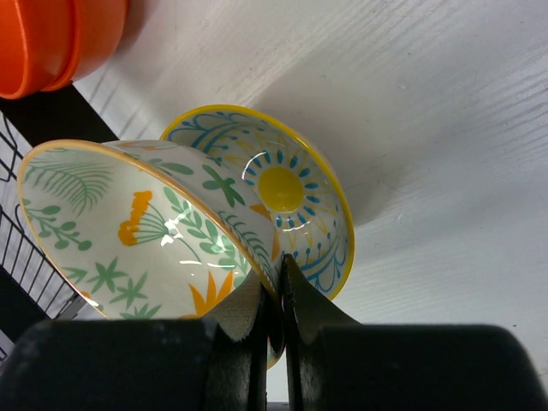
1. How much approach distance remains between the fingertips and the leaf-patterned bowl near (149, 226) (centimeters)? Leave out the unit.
2.0
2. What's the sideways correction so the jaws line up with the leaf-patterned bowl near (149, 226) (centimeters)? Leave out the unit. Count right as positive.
-6.4
